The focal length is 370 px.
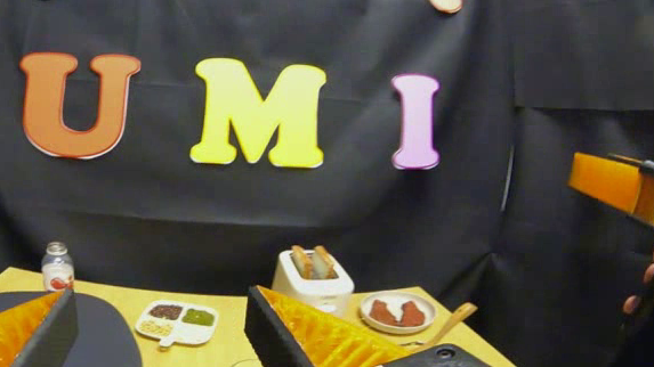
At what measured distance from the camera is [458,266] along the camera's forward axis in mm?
1040

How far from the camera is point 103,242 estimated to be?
781 mm

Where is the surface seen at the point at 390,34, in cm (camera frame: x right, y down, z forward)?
(22.0, -46.7, 98.6)

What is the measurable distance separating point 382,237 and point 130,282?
69.0cm

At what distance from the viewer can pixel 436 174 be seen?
103.1 centimetres

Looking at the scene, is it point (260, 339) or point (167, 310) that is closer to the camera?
point (260, 339)

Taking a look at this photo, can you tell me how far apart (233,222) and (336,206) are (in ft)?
0.900

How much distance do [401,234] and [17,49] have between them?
1.185 metres

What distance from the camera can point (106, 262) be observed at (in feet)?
2.606

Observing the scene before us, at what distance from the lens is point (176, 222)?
0.854 metres

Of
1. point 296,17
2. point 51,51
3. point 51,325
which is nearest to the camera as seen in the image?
point 51,325

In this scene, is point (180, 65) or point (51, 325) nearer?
point (51, 325)

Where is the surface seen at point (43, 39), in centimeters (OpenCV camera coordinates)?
(-68.3, -41.6, 63.8)

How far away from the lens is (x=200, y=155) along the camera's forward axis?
86.2 centimetres

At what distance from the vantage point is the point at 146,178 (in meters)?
0.814

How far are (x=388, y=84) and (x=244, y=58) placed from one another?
1.359 ft

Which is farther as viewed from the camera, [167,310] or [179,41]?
[179,41]

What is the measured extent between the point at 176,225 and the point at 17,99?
1.850 feet

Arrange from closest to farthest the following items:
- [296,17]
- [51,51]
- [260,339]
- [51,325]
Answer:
[51,325]
[260,339]
[51,51]
[296,17]

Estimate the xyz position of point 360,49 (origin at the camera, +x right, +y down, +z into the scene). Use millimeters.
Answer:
(117, -411, 969)

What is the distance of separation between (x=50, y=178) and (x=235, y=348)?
642mm

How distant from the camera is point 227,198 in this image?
2.961 feet

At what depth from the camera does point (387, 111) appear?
1.001 meters
